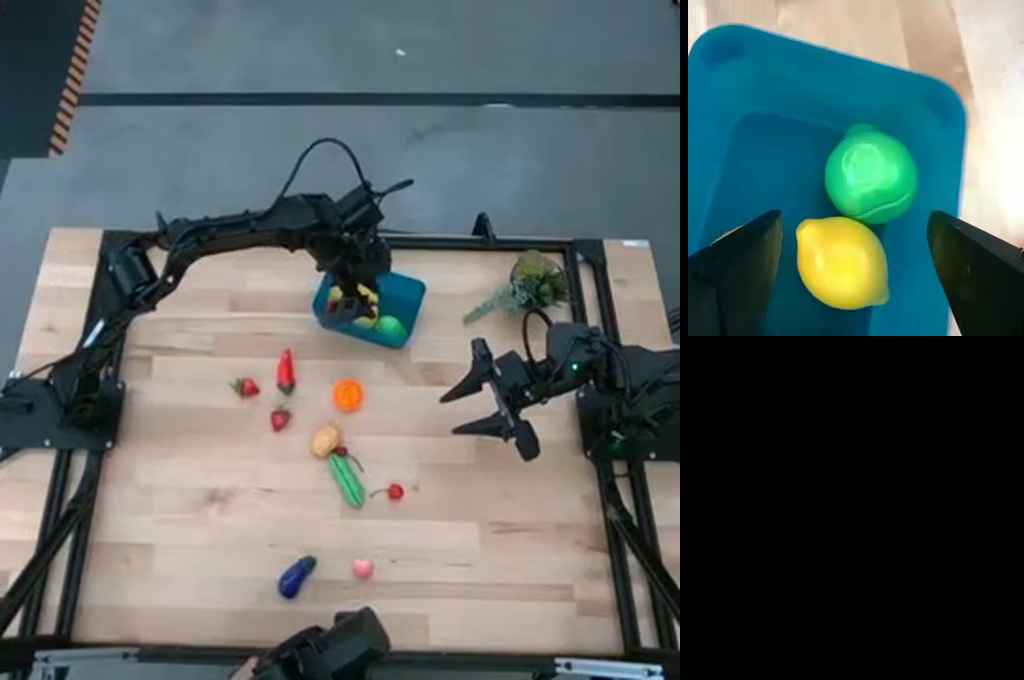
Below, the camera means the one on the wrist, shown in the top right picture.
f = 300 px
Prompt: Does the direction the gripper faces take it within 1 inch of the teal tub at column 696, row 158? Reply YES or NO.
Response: NO.

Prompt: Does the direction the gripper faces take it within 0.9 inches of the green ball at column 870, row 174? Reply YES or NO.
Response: YES.

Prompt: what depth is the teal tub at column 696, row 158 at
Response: 5.8 inches or so.

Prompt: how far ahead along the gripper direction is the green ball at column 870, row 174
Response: Close to 1.6 inches.

